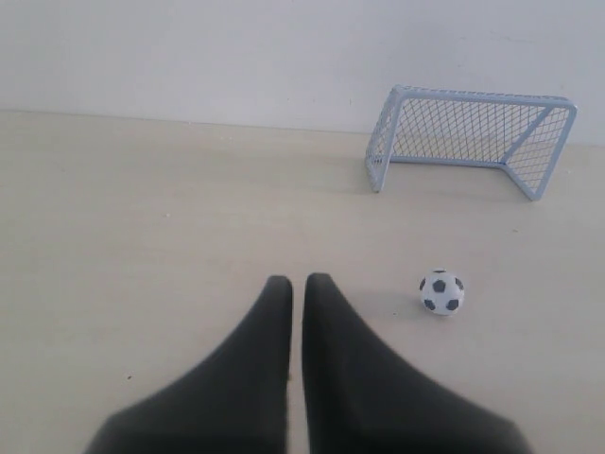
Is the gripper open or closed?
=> Closed, or very nearly so.
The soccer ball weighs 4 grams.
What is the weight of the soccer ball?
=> The soccer ball weighs 4 grams.
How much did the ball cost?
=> Can't tell from the photo.
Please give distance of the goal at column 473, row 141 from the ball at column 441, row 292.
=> The segment joining the goal at column 473, row 141 and the ball at column 441, row 292 has a length of 0.348 meters.
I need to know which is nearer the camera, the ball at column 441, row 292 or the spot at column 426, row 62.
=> When the ball at column 441, row 292 and the spot at column 426, row 62 are compared by distance to the camera, the closer is the ball at column 441, row 292.
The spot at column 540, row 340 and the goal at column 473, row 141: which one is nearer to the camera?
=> In this photo, of the spot at column 540, row 340 and the goal at column 473, row 141, the one closer to the camera is the spot at column 540, row 340.
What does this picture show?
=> A dark gripper points over a pale, flat surface with a small black and white soccer ball and a toy goal with a net on it.
